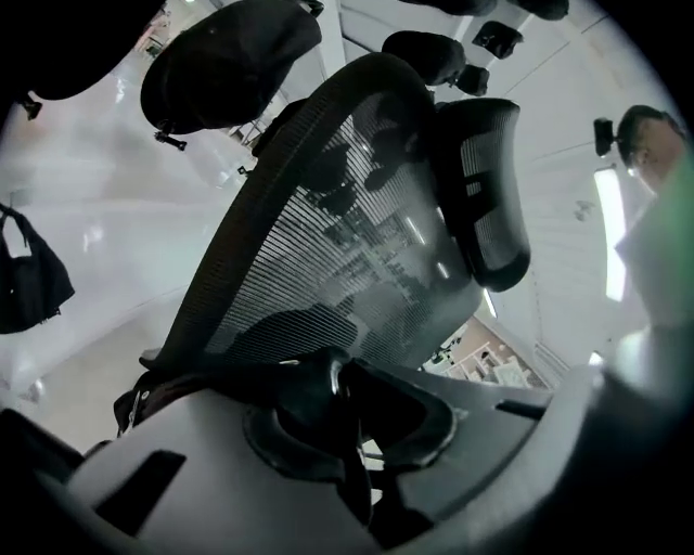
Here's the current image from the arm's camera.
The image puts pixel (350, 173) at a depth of 141 millimeters.
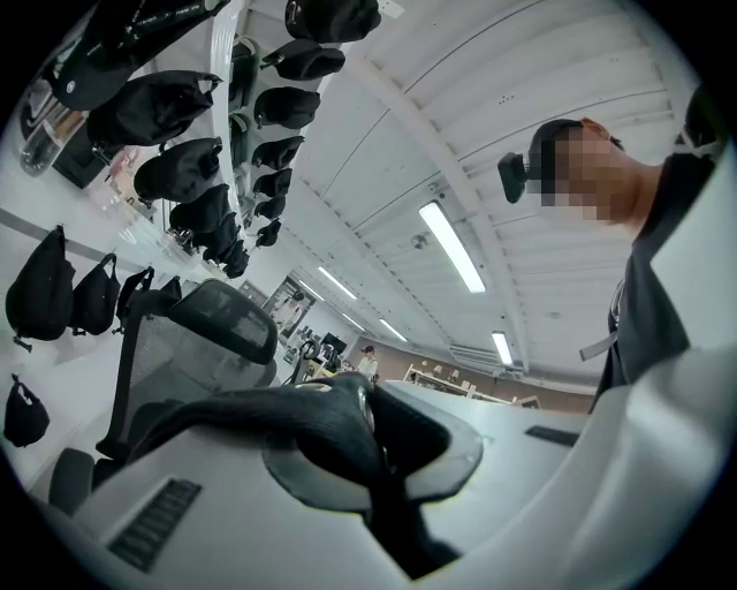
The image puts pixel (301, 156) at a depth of 2021 millimeters.
